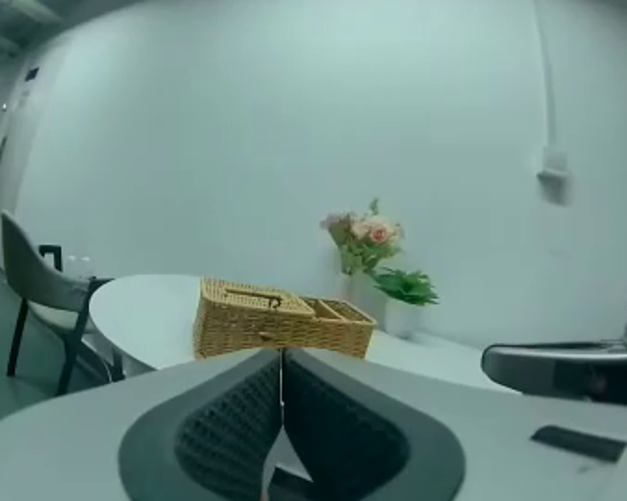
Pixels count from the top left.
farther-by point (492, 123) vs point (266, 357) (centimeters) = 69.7
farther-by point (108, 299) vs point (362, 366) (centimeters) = 37.1
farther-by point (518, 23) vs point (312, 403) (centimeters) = 65.7
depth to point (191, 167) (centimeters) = 105.3
